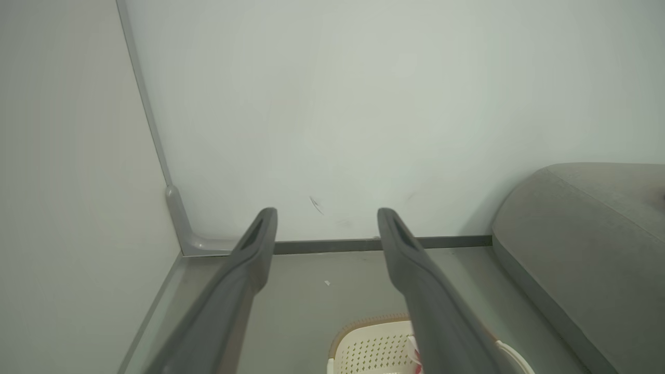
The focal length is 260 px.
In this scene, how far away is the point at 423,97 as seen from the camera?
1.841 feet

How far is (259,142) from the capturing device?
573mm

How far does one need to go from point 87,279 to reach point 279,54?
482 mm

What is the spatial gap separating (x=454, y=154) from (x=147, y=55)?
701 millimetres

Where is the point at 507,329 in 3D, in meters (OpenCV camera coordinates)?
(0.419, 0.359, 0.595)

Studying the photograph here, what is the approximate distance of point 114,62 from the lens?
39.6 centimetres

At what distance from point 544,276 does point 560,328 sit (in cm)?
11.8

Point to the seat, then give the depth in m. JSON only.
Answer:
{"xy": [582, 223], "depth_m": 0.492}

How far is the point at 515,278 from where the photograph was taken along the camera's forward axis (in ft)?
2.227

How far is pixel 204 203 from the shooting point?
0.633 m

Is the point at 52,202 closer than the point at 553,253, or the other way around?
the point at 52,202

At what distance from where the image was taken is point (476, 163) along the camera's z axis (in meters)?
0.666

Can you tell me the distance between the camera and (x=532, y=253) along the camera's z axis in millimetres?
594

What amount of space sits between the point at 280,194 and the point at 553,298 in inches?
26.34

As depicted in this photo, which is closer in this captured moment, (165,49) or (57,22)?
(57,22)

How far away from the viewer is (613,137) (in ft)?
2.156

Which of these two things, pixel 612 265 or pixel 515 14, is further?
pixel 515 14

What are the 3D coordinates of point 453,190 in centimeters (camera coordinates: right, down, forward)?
(33.6, 2.8, 70.6)
